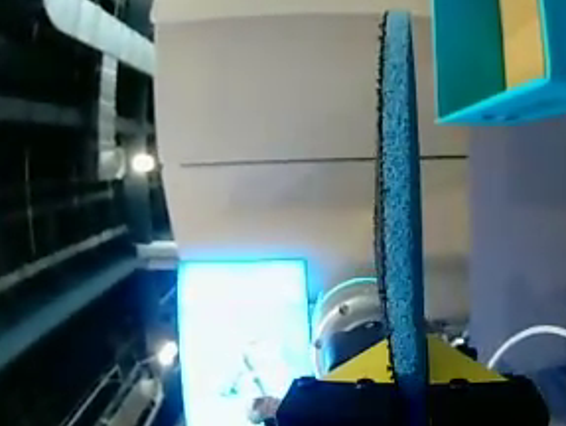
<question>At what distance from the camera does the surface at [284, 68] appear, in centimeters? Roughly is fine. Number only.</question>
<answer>177</answer>
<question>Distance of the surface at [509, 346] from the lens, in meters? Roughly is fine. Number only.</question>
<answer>0.70</answer>
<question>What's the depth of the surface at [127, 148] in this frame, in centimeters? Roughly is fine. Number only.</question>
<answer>588</answer>
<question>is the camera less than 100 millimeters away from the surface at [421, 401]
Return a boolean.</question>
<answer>true</answer>
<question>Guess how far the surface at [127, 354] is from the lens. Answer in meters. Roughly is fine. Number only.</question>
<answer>5.70</answer>
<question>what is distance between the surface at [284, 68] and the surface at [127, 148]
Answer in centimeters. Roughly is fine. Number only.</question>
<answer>475</answer>
